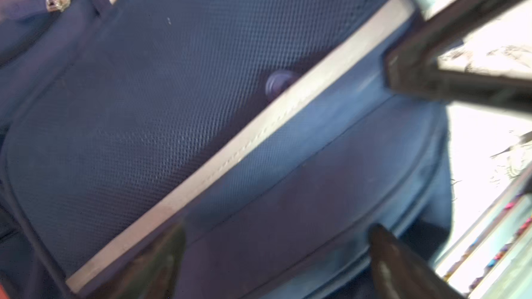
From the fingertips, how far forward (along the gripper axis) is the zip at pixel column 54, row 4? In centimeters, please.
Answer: roughly 10.3 centimeters
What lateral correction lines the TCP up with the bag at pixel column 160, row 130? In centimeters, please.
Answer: left 6.3 centimeters
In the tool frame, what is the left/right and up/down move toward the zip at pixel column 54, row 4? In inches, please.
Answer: left 6.1 inches; up 3.7 inches
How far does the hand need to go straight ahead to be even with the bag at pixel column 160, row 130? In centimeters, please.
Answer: roughly 3.8 centimeters
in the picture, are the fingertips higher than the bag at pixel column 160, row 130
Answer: no
